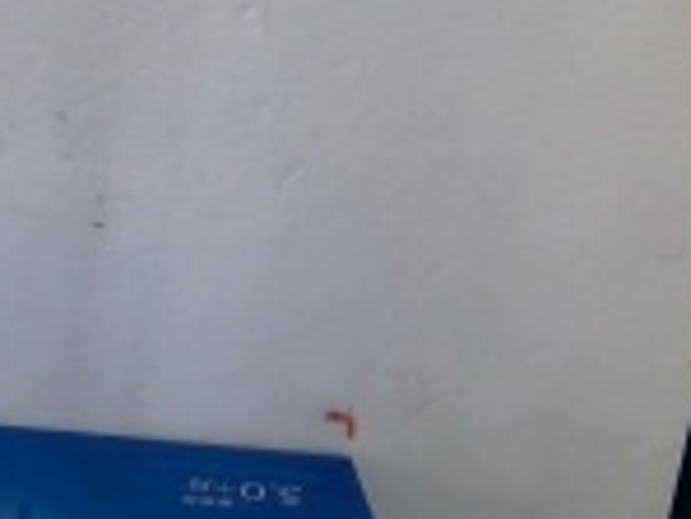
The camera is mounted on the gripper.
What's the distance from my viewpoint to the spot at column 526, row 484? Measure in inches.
12.8
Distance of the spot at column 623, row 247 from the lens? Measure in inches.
12.2
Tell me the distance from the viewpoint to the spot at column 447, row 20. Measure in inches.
11.2
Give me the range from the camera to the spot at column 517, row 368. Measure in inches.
12.4
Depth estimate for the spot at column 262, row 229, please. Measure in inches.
11.4
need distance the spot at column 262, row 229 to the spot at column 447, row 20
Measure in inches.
2.9
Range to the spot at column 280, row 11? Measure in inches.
10.9
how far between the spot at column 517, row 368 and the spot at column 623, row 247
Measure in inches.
1.8
